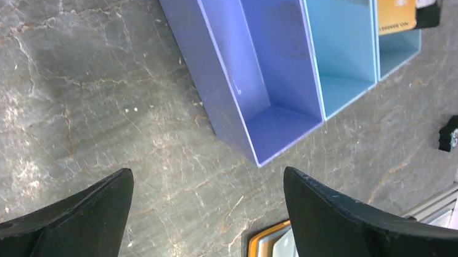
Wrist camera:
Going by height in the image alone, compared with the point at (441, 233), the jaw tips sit higher.
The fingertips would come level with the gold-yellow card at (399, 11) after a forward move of 15.7 cm.
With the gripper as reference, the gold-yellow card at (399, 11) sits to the right.
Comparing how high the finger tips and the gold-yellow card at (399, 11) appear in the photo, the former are lower.
